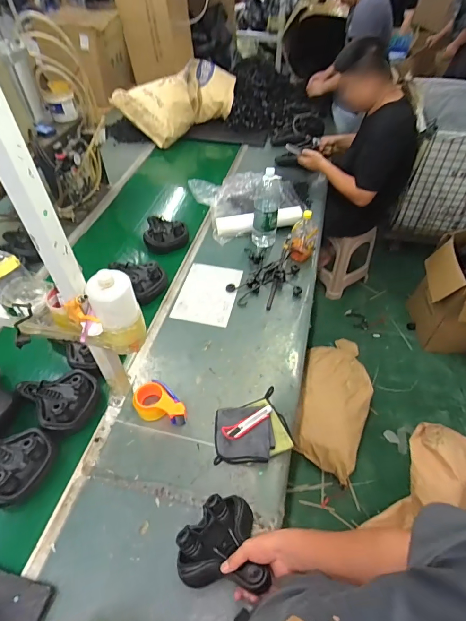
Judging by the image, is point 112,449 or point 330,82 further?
point 330,82

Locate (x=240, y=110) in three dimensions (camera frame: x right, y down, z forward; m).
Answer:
(0.049, -1.258, 2.264)

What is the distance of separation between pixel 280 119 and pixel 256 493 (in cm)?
220.7

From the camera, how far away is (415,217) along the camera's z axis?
248.8cm

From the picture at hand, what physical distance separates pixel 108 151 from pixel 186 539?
6.690 feet

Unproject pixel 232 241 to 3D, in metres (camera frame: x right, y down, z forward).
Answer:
(-0.003, -0.301, 1.579)

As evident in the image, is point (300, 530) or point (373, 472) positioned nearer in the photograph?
point (300, 530)

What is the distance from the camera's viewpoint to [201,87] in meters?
2.21

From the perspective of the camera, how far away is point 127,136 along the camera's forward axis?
2.16m

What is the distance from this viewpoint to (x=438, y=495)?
4.275 ft

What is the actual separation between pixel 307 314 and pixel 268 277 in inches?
8.11

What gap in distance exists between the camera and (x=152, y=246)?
1533 millimetres

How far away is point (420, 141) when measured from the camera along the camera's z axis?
85.78 inches

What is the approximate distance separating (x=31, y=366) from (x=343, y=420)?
4.124ft

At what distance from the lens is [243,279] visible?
1.40 meters

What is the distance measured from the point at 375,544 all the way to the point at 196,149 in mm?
2390

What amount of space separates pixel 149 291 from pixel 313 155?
1.09 metres

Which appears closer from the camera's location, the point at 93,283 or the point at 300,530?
the point at 300,530

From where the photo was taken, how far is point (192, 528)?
77.6cm

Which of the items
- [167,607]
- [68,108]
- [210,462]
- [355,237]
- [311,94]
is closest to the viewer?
[167,607]

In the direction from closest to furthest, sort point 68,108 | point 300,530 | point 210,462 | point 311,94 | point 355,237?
1. point 300,530
2. point 210,462
3. point 68,108
4. point 355,237
5. point 311,94

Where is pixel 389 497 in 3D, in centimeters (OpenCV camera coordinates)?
(70.3, 84.4, 162.3)

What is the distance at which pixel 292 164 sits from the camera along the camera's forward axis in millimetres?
1959
